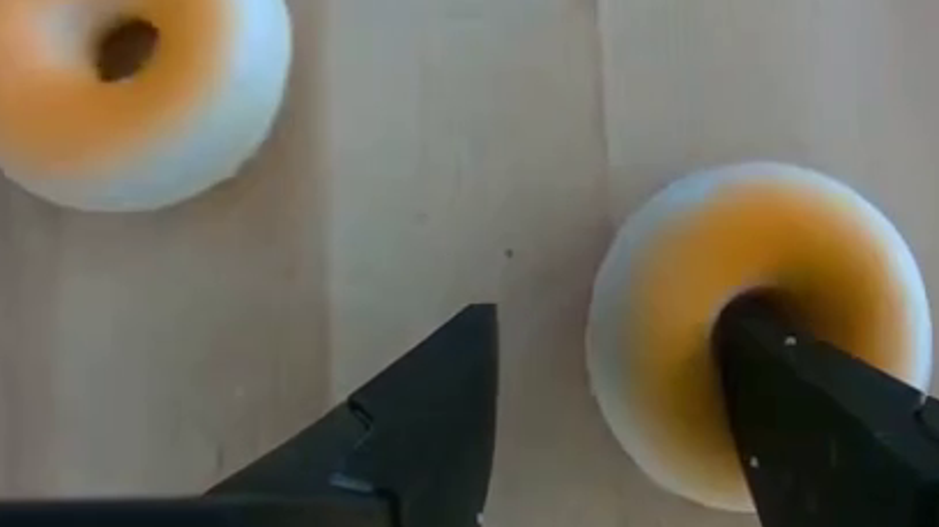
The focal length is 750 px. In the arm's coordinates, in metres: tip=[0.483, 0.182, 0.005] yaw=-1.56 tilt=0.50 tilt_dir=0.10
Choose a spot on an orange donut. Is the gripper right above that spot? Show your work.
Orange donut: at (834, 268)
Where the gripper would land: (624, 343)
Offset right in the image ≈ 0.027 m
Offset up in the image ≈ 0.011 m
Image right, in the arm's axes = (cos(yaw), sin(yaw)) = (cos(-1.56), sin(-1.56)) = (0.011, -1.000)
Image up, in the arm's axes = (-sin(yaw), cos(yaw)) = (1.000, 0.011)
Move = offset right × image right + offset up × image up = 0.027 × (0.011, -1.000) + 0.011 × (1.000, 0.011) = (0.011, -0.027) m
New position = tip + move = (0.483, 0.182) + (0.011, -0.027) = (0.494, 0.155) m
Length of the move = √(0.011² + (-0.027)²) = 0.029 m
Lined up (within 0.02 m)? 0.029 ≥ 0.02, so no
